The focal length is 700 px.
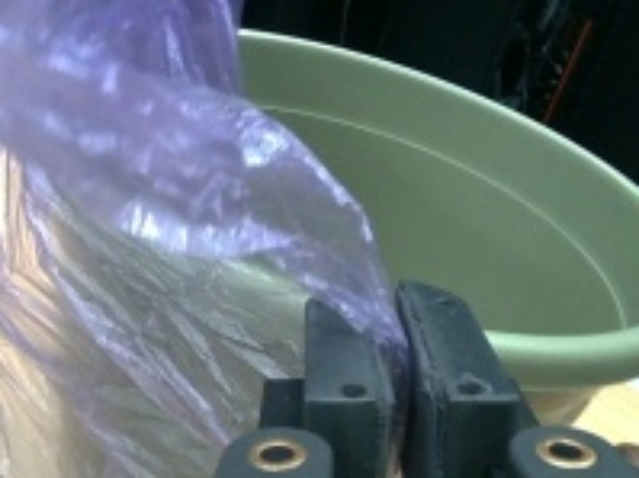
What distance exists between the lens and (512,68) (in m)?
1.992

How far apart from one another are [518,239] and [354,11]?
1.451 meters

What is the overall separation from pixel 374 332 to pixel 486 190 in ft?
0.759

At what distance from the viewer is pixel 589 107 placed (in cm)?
192.7

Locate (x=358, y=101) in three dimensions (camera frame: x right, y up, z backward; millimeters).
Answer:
(18, 63, -326)

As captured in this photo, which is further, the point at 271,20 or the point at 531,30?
the point at 531,30

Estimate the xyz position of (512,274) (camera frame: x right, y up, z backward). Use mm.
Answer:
(83, -16, -301)

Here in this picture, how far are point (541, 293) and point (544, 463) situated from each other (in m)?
0.233

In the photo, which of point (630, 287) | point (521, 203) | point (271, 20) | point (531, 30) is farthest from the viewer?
point (531, 30)

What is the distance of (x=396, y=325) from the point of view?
0.099 meters

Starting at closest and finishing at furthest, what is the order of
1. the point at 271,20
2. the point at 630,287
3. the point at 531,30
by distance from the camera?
1. the point at 630,287
2. the point at 271,20
3. the point at 531,30

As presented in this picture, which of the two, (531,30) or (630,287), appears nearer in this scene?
(630,287)

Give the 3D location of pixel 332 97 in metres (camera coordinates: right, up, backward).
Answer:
(0.006, 0.064, -0.325)

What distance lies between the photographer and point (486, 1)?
1.571 metres

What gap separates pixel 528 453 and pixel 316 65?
0.271m

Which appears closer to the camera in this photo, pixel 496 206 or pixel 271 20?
pixel 496 206

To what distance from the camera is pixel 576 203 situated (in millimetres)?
284

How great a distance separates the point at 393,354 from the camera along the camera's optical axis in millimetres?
92

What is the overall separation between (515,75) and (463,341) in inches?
80.37

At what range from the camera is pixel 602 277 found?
0.858 ft

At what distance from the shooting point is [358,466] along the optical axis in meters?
0.075

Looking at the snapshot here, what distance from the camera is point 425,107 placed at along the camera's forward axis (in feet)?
1.054

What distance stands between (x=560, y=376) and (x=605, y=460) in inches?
3.56
